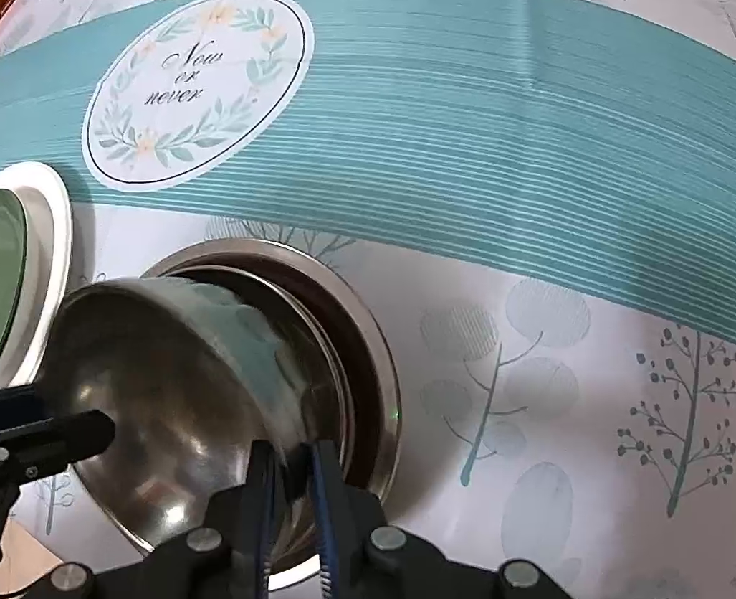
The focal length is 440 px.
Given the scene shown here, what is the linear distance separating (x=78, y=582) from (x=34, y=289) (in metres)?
0.26

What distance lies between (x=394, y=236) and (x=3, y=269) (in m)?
0.28

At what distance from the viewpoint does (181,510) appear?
0.467ft

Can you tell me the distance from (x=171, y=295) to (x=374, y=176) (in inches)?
5.55

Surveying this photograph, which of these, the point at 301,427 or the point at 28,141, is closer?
the point at 301,427

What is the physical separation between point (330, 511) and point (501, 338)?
0.450 ft

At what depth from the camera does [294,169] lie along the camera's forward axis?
24.0 cm

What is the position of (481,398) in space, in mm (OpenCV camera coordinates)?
(54, 44, 195)

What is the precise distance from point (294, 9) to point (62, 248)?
0.24m

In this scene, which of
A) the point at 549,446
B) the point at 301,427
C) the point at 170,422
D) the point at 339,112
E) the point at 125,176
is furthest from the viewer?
the point at 125,176

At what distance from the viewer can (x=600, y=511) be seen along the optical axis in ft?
0.56

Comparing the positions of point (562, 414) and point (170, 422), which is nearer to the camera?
point (170, 422)

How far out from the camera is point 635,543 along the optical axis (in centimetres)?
16.3

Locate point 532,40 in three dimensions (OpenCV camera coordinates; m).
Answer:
(0.114, -0.168, 0.237)

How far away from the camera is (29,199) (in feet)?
0.89

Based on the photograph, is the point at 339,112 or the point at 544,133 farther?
the point at 339,112

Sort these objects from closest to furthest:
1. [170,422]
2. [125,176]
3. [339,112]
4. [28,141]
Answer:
1. [170,422]
2. [339,112]
3. [125,176]
4. [28,141]

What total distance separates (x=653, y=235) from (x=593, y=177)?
1.74 inches

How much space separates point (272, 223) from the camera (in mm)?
234

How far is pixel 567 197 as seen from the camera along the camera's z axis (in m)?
0.21

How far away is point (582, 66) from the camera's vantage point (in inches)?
8.94

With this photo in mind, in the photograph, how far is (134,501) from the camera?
0.14 meters

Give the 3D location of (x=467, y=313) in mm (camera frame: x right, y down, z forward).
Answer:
(48, 6, 205)
